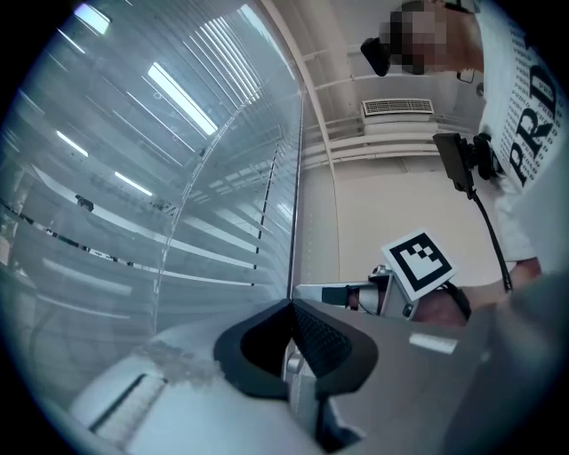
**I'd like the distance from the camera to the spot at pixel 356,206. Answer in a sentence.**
Seen from the camera, the spot at pixel 356,206 lies at a depth of 5.5 ft.

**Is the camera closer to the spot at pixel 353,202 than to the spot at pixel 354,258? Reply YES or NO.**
NO

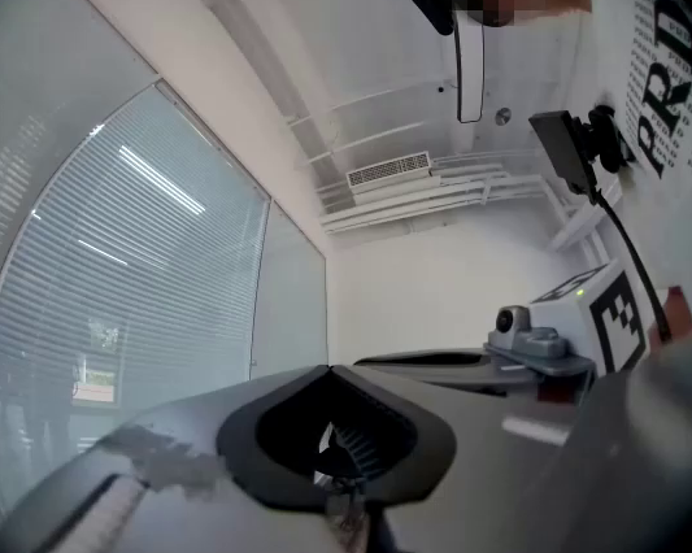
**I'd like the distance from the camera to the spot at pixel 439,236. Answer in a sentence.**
Seen from the camera, the spot at pixel 439,236 lies at a depth of 8.5 ft.

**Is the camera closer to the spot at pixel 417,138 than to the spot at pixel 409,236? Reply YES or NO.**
YES

